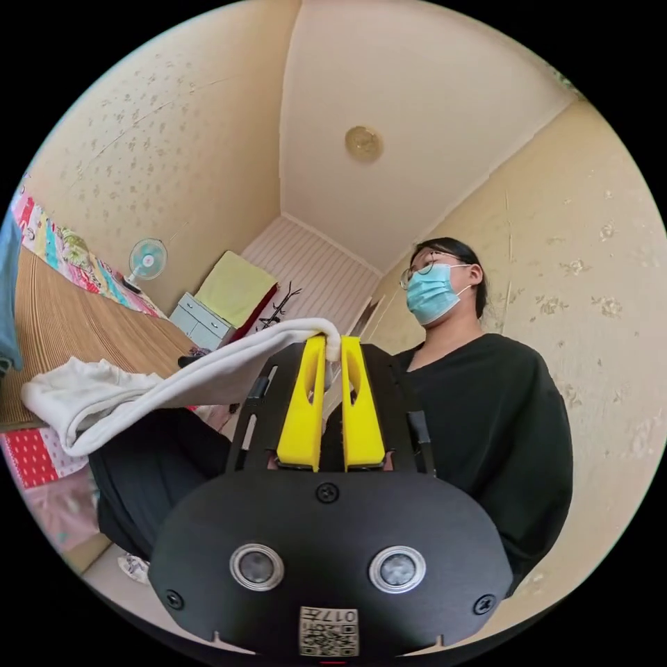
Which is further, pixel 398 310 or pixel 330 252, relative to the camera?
pixel 330 252

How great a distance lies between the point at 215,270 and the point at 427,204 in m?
3.386

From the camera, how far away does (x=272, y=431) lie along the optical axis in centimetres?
6.8

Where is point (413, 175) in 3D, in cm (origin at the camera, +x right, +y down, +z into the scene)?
(92.6, -202.5, 178.6)

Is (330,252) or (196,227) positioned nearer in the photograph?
(196,227)

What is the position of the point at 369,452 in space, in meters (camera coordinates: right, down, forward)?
(0.011, 0.040, 0.064)

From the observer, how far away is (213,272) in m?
2.811

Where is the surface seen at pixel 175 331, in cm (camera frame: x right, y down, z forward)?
(-144.0, -8.8, 139.2)

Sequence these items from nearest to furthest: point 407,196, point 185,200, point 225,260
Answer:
point 185,200
point 407,196
point 225,260

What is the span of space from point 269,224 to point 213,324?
2369 mm

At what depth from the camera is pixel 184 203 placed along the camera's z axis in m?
1.546

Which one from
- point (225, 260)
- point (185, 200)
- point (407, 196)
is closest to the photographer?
point (185, 200)

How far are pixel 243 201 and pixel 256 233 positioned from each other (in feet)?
3.001

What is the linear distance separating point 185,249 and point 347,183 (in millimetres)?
2500

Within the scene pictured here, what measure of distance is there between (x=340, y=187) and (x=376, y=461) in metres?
3.408

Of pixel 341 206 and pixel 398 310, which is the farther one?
pixel 341 206

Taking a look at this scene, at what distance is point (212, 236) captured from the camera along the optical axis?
239.1 centimetres

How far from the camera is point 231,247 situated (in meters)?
3.004

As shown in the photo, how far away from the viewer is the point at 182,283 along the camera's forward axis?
238.3 cm

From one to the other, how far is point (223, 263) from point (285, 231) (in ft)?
4.792

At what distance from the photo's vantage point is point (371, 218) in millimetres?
2778

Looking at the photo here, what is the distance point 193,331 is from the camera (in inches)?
99.23

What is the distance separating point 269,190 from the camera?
8.978 ft
